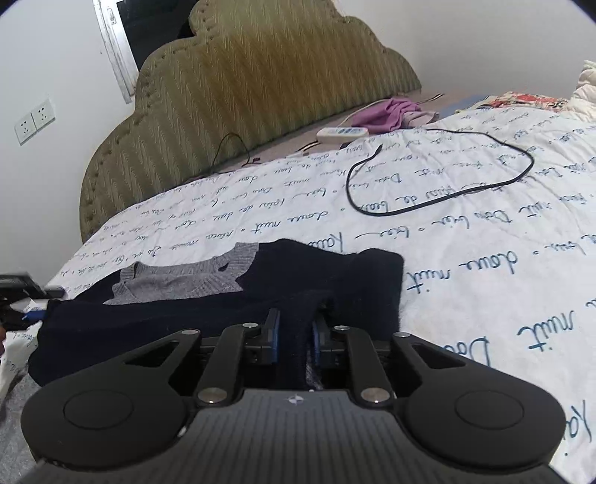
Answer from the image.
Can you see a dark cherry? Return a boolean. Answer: false
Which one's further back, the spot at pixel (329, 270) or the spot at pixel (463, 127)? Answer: spot at pixel (463, 127)
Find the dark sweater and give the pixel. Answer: (209, 320)
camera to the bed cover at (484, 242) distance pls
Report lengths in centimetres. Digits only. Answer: 19.1
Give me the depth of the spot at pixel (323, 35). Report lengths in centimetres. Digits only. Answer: 108.0
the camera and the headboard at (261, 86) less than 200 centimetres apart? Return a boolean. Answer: true
